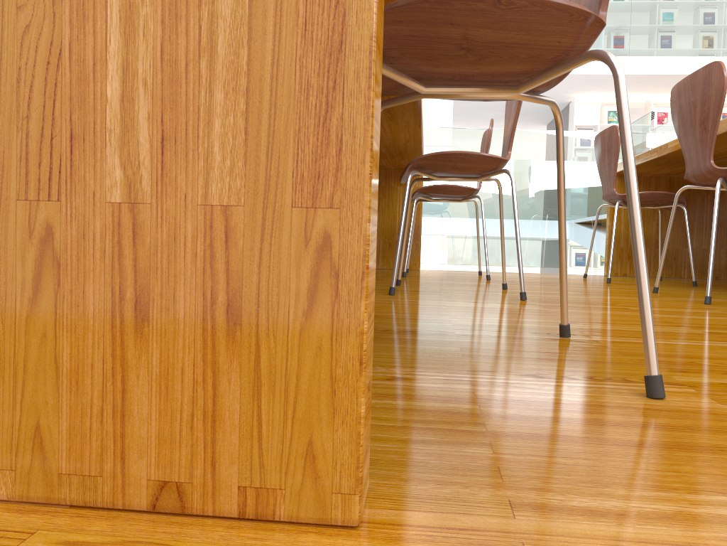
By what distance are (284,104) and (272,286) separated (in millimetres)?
90

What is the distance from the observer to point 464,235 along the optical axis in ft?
11.7

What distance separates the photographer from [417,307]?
56.6 inches

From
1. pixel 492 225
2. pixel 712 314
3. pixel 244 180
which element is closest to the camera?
pixel 244 180

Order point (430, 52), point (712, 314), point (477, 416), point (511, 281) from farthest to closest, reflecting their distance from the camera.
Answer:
point (511, 281) → point (712, 314) → point (430, 52) → point (477, 416)

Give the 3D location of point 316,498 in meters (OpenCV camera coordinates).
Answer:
(-0.02, 0.11, 0.32)

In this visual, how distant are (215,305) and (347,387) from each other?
0.26 ft

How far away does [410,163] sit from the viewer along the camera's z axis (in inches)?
70.2

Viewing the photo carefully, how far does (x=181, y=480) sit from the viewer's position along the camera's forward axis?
32 cm

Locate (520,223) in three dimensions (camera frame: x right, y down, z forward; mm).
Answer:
(881, -278, 3542)

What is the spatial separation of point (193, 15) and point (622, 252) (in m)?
3.51

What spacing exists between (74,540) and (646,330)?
1.76 ft

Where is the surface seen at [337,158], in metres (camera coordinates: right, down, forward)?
(-0.01, -0.06, 0.31)

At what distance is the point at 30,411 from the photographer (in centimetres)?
33

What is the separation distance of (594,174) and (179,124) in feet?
11.6

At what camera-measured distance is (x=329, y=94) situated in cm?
31

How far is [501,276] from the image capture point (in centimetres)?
308

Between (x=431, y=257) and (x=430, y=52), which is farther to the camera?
(x=431, y=257)

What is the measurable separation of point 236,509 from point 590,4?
73cm

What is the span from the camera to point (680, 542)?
1.03 feet

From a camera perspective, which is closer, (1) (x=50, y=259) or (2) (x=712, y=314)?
(1) (x=50, y=259)

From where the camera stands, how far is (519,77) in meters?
0.79

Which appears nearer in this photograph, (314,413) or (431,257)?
(314,413)
